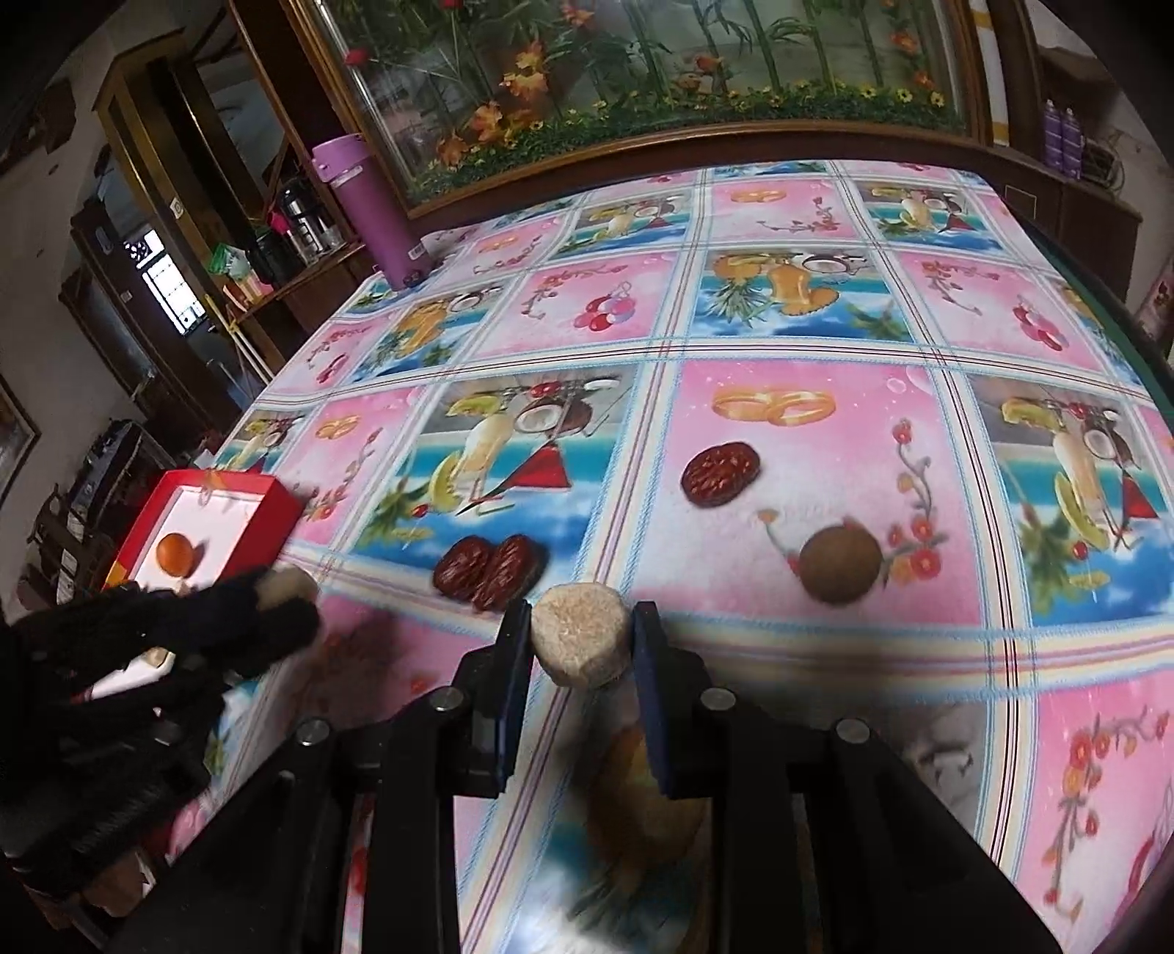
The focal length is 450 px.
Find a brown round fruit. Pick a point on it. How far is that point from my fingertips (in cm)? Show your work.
Where the fingertips would meet: pixel (585, 620), depth ≈ 12.9 cm
Brown round fruit: pixel (719, 472), depth ≈ 14.5 cm
Ahead = object depth - fingertip depth = 14.5 - 12.9 = 1.6 cm
Right of the fingertips ≈ 4.5 cm
Down from the fingertips ≈ -4.4 cm
Straight-line distance = √(ahead² + right² + down²) = √(1.6² + 4.5² + (-4.4)²) = 6.5 cm
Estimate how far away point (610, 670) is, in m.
0.102
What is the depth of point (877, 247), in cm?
23.0
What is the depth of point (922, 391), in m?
0.150
